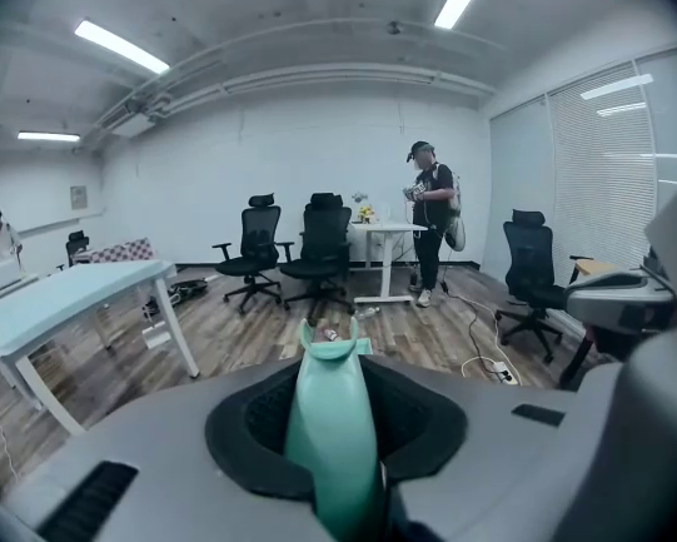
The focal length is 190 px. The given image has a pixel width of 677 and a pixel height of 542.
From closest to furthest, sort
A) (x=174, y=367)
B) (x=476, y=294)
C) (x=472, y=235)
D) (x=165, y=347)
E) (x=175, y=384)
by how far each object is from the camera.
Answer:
1. (x=175, y=384)
2. (x=174, y=367)
3. (x=165, y=347)
4. (x=476, y=294)
5. (x=472, y=235)

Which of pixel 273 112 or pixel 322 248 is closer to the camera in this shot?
pixel 322 248

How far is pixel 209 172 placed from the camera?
2529 mm

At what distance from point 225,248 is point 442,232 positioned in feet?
7.232

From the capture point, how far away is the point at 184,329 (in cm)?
136.4

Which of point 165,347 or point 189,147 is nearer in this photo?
point 165,347

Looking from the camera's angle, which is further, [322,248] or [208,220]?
[208,220]

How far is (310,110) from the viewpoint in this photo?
2.270 m

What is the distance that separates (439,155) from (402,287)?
2098 millimetres

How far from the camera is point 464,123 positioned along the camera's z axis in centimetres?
220.4

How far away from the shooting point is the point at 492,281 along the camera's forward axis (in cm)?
232.5

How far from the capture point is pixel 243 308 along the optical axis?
5.471ft

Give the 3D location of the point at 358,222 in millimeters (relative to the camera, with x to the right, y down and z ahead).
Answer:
(216, -522, 1972)

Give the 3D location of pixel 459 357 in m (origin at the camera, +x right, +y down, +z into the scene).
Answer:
(0.837, 0.600, 1.126)

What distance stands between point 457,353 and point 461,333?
10.54 inches

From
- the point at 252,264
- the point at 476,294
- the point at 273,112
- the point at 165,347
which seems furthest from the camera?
the point at 273,112

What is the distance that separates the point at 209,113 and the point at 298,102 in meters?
1.580

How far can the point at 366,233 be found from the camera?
109.39 inches

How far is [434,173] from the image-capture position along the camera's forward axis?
152.4 centimetres

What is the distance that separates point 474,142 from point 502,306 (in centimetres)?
253.4

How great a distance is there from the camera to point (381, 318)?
5.355ft

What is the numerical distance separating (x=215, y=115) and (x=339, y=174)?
2387mm

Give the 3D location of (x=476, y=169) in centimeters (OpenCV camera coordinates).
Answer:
(220.4, -159.0, 240.6)
